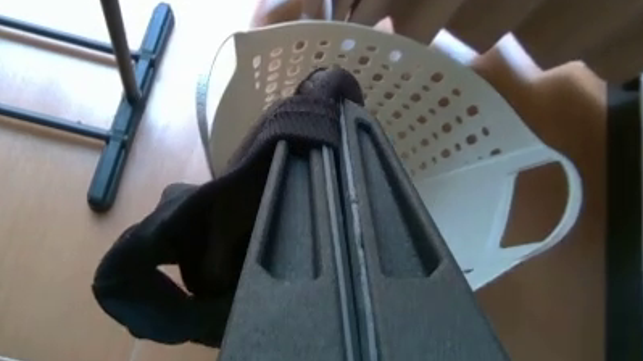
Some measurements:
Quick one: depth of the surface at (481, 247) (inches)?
26.9 in

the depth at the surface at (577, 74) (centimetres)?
124.3 cm

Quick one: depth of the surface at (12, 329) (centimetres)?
73.6 cm

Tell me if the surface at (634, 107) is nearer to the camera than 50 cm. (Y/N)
N

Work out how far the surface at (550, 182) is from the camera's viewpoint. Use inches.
43.8 in

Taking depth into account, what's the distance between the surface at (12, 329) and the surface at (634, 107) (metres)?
1.189 m

